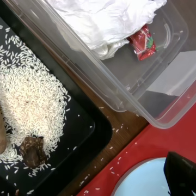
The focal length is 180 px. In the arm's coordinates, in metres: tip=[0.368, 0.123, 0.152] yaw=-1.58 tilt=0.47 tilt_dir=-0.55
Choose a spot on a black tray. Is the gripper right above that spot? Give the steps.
Black tray: pixel (80, 130)
Spot straight below the gripper: (51, 115)
Gap right in the image ≈ 0.044 m
Gap up in the image ≈ -0.025 m
Image right, in the arm's axes = (cos(yaw), sin(yaw)) = (cos(-1.58), sin(-1.58)) = (-0.009, -1.000)
Image up, in the arm's axes = (-sin(yaw), cos(yaw)) = (1.000, -0.009)
Move = gap right * image right + gap up * image up = 0.044 * (-0.009, -1.000) + (-0.025) * (1.000, -0.009) = (-0.025, -0.044) m
Goal = tip + move = (0.368, 0.123) + (-0.025, -0.044) = (0.343, 0.079) m
Length of the move = sqrt((-0.025)^2 + (-0.044)^2) = 0.051 m
Lined up (within 0.02 m)? 0.051 >= 0.02, so no
